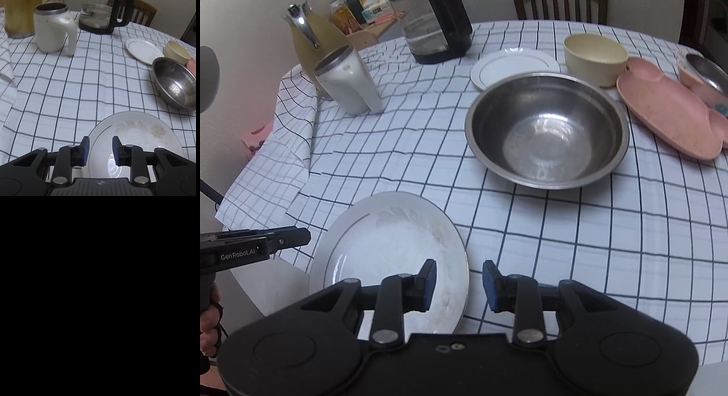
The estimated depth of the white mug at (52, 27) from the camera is 29.3cm.
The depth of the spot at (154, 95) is 34.9cm.
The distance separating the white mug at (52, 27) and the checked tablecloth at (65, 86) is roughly 15.2cm.
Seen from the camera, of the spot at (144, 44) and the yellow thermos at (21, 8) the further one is the spot at (144, 44).
